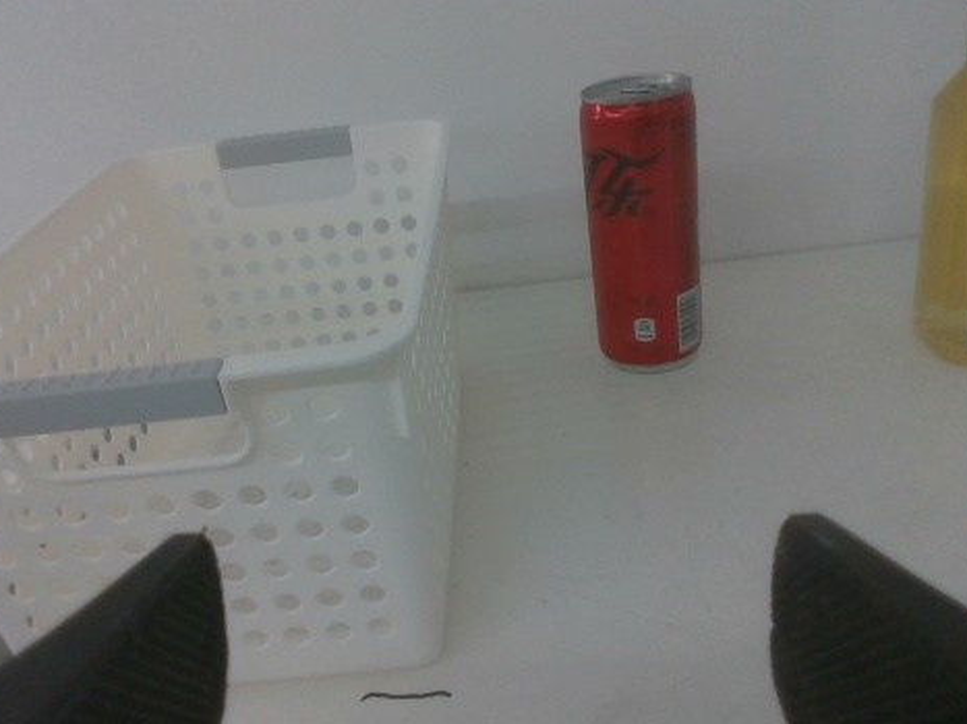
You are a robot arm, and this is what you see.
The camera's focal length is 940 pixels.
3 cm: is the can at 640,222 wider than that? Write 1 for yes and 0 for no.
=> 1
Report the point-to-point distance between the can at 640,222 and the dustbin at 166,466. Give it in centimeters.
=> I'd say 26.8 cm.
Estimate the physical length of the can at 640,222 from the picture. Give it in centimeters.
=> Approximately 15.1 cm.
